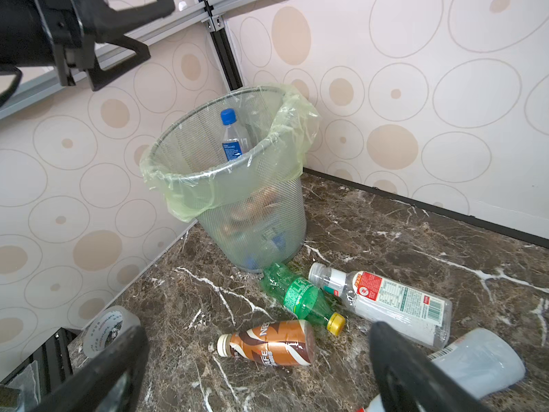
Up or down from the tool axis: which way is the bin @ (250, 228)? Down.
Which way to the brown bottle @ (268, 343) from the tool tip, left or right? Right.
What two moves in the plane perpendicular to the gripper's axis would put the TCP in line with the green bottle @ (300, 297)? 70 millimeters to the right; 213 millimeters down.
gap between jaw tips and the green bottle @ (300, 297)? 312 millimeters.
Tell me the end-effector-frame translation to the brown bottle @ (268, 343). 16 millimeters to the right; 248 millimeters down; 165 millimeters forward.
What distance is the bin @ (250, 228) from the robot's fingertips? 337 millimeters.
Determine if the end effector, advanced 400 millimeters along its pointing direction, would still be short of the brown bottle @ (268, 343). No.
